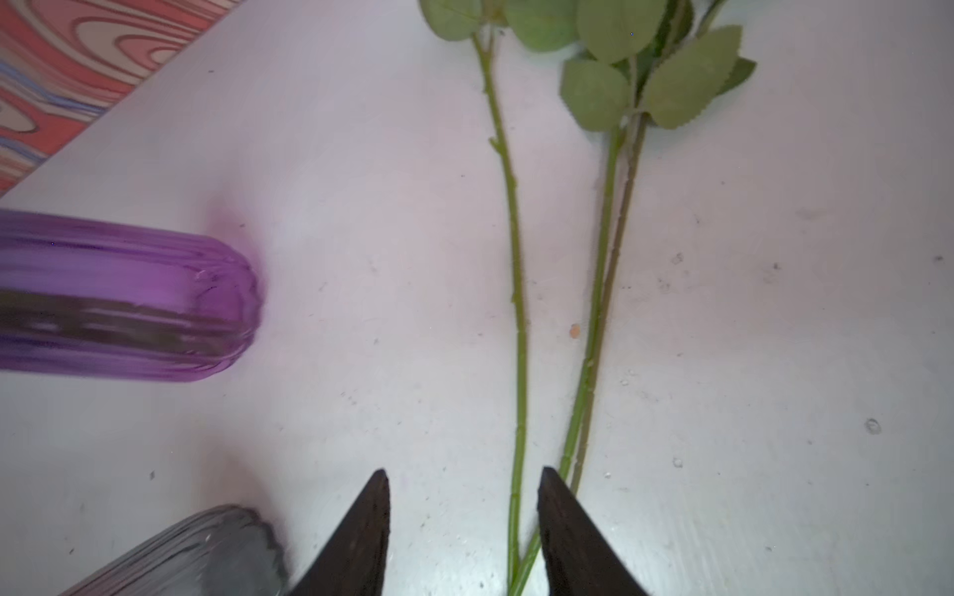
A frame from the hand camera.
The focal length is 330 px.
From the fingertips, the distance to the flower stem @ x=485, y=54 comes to 10 in.
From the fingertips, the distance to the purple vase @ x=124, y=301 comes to 9 in.
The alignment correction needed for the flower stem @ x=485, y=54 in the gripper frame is 1 in right and 5 in up.
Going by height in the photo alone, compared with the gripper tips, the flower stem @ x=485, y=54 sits higher.
